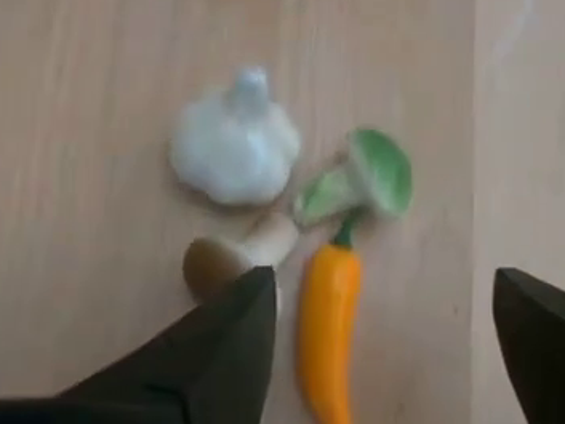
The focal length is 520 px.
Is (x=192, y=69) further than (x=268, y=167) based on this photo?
Yes

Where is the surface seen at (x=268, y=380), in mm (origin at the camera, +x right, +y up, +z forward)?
(-2, -32, 99)

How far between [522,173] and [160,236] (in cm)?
12.0

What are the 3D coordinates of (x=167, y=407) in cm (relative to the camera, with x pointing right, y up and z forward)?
(-1.2, -2.1, 5.6)

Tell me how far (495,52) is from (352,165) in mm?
81

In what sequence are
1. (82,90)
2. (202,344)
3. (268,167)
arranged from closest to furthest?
(202,344) < (268,167) < (82,90)

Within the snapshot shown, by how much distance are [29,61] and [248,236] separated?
86 mm

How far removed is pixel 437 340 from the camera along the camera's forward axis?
0.511 ft

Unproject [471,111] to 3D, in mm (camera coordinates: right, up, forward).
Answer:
(66, 35, 174)

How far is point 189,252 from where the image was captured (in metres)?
0.141

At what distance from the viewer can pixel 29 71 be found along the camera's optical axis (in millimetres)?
163

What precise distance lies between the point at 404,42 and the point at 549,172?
68mm

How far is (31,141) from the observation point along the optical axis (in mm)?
158

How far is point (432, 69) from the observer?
17.6 centimetres

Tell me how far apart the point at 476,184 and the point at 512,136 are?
2.4 cm

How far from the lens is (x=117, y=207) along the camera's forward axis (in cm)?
15.6

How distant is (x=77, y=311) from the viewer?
0.149m

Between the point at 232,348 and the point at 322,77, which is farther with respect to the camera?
the point at 322,77

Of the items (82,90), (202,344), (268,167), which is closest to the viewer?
(202,344)

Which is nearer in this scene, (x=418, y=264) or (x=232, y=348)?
(x=232, y=348)

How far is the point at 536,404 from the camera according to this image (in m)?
0.082

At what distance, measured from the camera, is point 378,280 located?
6.22 inches

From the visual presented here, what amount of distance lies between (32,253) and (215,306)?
3.46 inches
